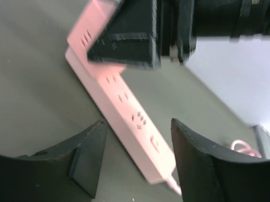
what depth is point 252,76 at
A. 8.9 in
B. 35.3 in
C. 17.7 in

C. 17.7 in

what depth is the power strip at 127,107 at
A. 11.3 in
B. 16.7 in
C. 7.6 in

C. 7.6 in

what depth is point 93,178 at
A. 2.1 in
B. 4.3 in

B. 4.3 in

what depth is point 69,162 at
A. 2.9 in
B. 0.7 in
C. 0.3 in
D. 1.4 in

A. 2.9 in

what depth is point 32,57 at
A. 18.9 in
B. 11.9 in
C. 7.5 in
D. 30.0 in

C. 7.5 in

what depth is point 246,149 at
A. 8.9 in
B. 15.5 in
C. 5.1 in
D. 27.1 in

B. 15.5 in

